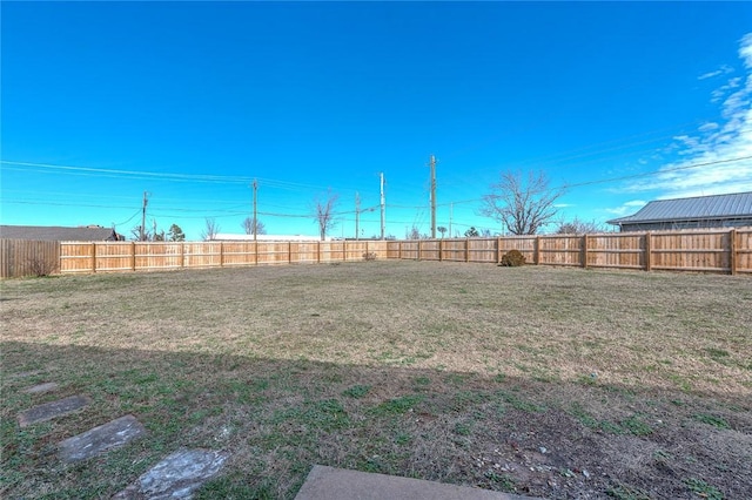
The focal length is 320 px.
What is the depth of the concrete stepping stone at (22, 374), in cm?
291.1
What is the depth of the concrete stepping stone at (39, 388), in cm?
262.1
